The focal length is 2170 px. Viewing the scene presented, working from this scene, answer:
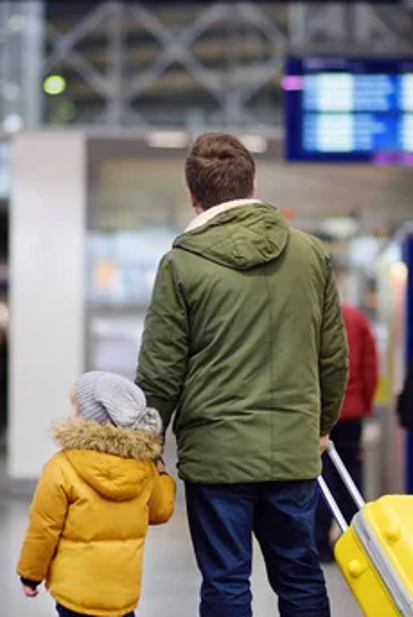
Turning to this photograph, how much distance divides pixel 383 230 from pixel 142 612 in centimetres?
958

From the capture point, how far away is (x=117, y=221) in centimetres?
1787

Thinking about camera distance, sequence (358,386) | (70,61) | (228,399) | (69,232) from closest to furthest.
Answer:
(228,399), (358,386), (69,232), (70,61)

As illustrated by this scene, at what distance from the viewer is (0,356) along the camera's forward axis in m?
26.6

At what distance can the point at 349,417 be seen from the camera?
1143cm

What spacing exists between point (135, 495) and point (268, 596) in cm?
415

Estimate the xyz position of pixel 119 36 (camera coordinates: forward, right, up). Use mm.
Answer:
(44374, -1791, 5593)

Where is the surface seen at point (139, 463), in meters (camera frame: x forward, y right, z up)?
(5.71, -0.18, -0.41)

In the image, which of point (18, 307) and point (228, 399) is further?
point (18, 307)

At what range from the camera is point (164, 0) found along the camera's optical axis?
1272 centimetres

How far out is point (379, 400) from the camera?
628 inches

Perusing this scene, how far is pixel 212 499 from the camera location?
18.5 ft

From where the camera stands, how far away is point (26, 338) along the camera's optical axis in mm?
17679

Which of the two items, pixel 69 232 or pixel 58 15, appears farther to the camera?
pixel 58 15

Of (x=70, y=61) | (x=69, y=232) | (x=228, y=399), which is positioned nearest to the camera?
(x=228, y=399)

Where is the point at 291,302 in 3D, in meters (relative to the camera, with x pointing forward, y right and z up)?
(5.75, 0.23, 0.02)

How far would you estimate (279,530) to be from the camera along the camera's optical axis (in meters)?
5.69

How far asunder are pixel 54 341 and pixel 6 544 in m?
5.02

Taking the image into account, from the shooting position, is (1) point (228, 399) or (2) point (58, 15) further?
(2) point (58, 15)

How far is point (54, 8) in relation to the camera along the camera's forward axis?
4482 centimetres

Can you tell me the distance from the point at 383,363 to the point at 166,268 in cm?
1185

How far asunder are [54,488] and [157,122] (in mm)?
39997

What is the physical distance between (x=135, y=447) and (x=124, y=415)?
90 millimetres
